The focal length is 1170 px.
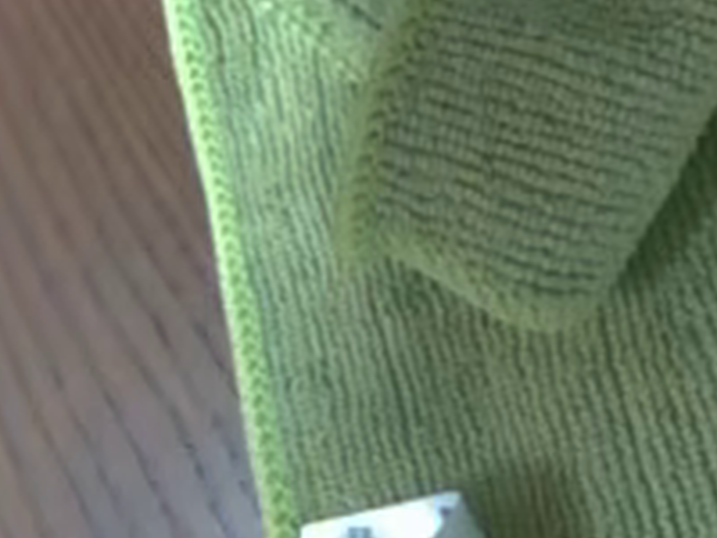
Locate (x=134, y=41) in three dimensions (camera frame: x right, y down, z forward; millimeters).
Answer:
(-36, -37, 194)

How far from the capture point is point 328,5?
16.3 cm

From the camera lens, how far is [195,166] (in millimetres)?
184

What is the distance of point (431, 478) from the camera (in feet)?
0.508

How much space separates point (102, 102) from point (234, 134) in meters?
0.030

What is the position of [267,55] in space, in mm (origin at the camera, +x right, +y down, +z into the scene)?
(-13, -32, 177)

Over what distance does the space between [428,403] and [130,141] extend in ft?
0.227

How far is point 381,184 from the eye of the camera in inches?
5.51

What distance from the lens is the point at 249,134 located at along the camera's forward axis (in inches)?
6.99

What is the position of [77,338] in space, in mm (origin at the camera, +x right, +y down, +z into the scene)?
(-44, 11, 192)

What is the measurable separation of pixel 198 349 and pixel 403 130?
0.057m

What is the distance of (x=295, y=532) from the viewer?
164 millimetres

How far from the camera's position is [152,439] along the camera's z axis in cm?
18.1

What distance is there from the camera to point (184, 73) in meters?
0.183

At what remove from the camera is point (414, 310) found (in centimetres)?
15.9
